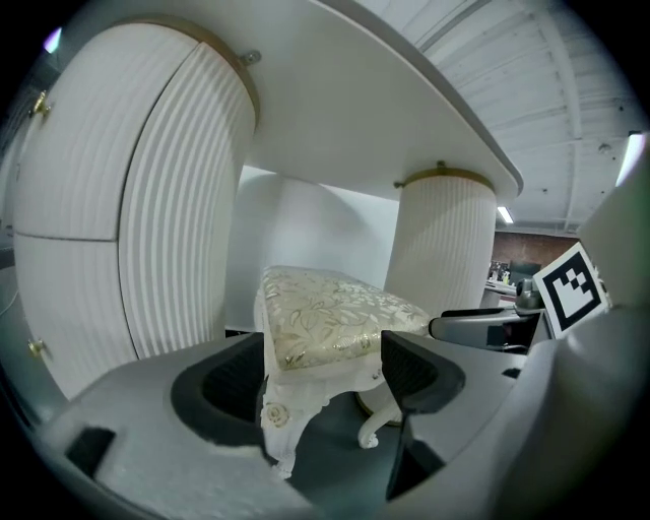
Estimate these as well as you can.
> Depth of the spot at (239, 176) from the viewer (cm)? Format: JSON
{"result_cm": 23.8}
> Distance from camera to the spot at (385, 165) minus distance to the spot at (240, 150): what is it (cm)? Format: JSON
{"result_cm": 14.6}
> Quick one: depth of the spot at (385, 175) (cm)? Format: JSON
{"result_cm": 40.0}
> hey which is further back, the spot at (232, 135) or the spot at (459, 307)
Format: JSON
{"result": "spot at (459, 307)"}
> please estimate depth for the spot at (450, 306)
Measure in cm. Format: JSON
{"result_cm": 27.8}
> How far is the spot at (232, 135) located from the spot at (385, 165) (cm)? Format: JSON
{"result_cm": 34.9}
